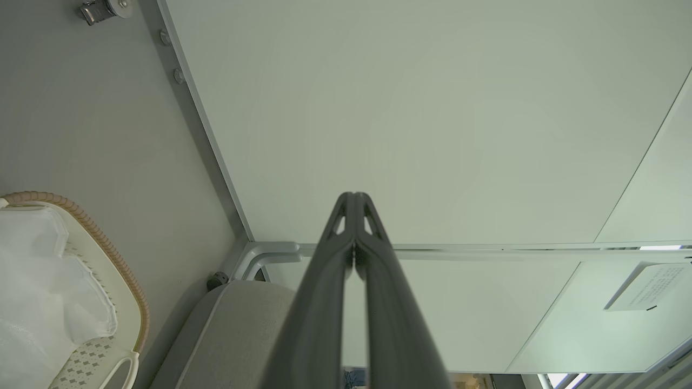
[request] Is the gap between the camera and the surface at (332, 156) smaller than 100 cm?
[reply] Yes
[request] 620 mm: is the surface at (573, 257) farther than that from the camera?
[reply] Yes
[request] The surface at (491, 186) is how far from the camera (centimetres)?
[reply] Approx. 71.7 cm
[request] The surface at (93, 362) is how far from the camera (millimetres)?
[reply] Approx. 358 mm
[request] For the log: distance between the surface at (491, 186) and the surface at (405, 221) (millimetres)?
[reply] Approx. 260 mm
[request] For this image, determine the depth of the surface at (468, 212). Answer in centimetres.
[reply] Approx. 77.8 cm
